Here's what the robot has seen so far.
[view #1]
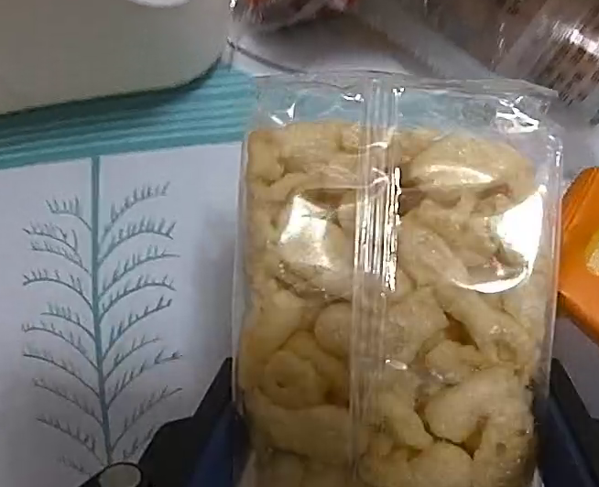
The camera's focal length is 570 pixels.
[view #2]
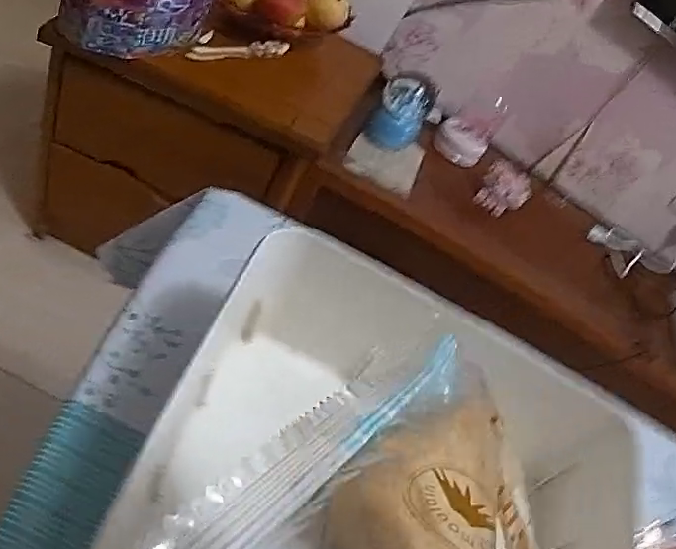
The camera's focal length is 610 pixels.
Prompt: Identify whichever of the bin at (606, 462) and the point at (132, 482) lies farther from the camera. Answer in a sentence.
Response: For the bin at (606, 462) versus the point at (132, 482), the deeper object is the bin at (606, 462).

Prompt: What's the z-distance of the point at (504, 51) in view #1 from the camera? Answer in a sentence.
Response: The point at (504, 51) in view #1 lies at roughly 17.0 centimetres from the camera.

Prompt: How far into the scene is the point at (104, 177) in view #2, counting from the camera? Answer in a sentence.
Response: The depth of the point at (104, 177) in view #2 is 99.8 centimetres.

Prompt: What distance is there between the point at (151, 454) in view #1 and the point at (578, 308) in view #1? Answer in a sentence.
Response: A straight line from the point at (151, 454) in view #1 to the point at (578, 308) in view #1 would be 9.6 centimetres long.

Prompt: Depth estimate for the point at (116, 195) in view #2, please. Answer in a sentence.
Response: The point at (116, 195) in view #2 has a depth from the camera of 102.0 centimetres.

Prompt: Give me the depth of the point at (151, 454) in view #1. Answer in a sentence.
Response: The z-distance from the camera to the point at (151, 454) in view #1 is 8.8 centimetres.

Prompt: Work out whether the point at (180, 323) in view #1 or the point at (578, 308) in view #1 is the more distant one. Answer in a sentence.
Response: Given the point at (180, 323) in view #1 and the point at (578, 308) in view #1, the farther one from the lens is the point at (180, 323) in view #1.

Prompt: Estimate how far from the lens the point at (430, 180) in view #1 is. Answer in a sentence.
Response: The range from the camera to the point at (430, 180) in view #1 is 10.5 centimetres.

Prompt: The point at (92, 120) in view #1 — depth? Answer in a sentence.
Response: Along the camera's viewing axis, the point at (92, 120) in view #1 is 20.7 centimetres out.

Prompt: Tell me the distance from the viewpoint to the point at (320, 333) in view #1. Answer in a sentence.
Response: Measured from the camera, the point at (320, 333) in view #1 is 10.0 centimetres away.

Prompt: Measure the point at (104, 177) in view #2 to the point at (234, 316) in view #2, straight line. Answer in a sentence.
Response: The vector from the point at (104, 177) in view #2 to the point at (234, 316) in view #2 has a length of 80.9 centimetres.

